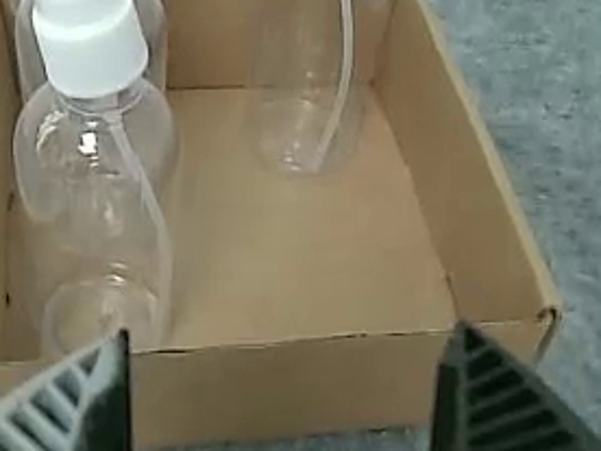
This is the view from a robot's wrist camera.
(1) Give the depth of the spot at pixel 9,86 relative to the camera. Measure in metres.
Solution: about 0.366 m
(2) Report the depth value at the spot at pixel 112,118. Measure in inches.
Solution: about 10.4 in
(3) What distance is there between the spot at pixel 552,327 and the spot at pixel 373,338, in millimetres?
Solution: about 60 mm
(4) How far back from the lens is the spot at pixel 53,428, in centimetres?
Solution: about 10.6 cm
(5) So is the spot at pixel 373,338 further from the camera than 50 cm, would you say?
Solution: nope
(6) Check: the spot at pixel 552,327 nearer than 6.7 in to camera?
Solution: nope
